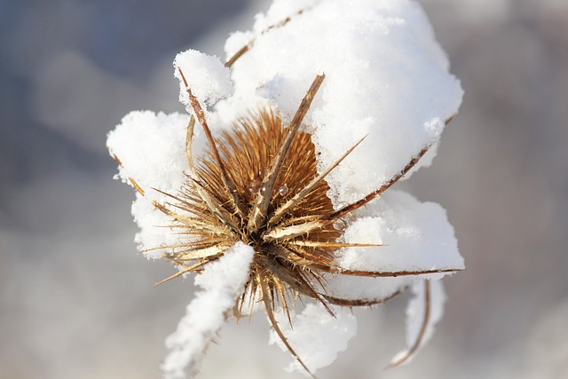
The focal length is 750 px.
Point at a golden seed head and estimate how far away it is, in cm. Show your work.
Position in the image: (247, 186)
Edge pixels: (227, 130), (296, 295)
Size in the image = sqrt((296 - 227)^2 + (295 - 130)^2) = 179 px
True size: about 3.6 cm
Depth = focal length * true size / size in the image = 750 * 3.6 / 179 = 15.1 cm
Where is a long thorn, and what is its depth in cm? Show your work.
Position in the image: (279, 159)
Edge pixels: (248, 232), (321, 74)
Size in the image = sqrt((321 - 248)^2 + (232 - 74)^2) = 174 px
True size: about 3.2 cm
Depth = focal length * true size / size in the image = 750 * 3.2 / 174 = 13.8 cm
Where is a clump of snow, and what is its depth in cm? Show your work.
Position in the image: (151, 168)
Edge pixels: (147, 111), (154, 256)
Size in the image = sqrt((154 - 147)^2 + (256 - 111)^2) = 145 px
True size: about 3.2 cm
Depth = focal length * true size / size in the image = 750 * 3.2 / 145 = 16.6 cm
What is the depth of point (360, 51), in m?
0.150
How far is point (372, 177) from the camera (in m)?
0.146
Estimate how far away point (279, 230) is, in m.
0.143
